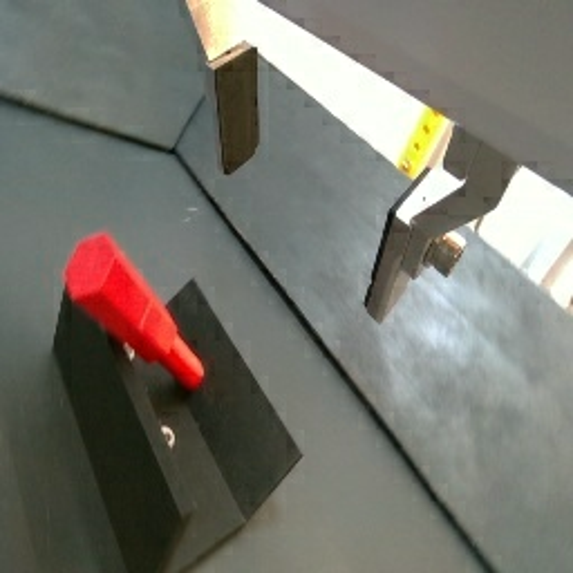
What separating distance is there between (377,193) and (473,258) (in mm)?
122

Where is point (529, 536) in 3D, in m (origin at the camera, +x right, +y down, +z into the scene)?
(0.196, 0.146, 0.273)

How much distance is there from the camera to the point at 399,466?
0.988ft

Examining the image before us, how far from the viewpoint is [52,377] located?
18.8 cm

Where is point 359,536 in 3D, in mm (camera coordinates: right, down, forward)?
(52, 121, 227)

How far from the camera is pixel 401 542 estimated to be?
0.243 m

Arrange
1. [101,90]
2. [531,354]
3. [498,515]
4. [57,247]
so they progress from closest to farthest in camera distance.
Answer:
1. [57,247]
2. [498,515]
3. [531,354]
4. [101,90]

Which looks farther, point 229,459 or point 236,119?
point 229,459

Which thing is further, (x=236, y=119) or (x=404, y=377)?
(x=404, y=377)

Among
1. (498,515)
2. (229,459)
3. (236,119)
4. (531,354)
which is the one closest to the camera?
(236,119)

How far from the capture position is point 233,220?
0.442 meters

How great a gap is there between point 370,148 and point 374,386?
245mm

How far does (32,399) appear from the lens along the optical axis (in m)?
0.175

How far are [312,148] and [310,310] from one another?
0.186 meters

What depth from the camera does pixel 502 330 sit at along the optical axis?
0.340 metres

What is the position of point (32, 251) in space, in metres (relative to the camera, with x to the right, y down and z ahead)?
(-0.171, -0.019, 0.240)

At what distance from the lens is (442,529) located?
275 mm

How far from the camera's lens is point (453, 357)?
0.336m

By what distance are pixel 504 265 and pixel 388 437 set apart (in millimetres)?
191

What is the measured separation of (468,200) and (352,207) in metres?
0.342

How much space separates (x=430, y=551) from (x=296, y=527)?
0.115 metres

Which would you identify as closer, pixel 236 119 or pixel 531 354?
pixel 236 119

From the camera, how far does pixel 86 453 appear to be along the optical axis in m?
0.171
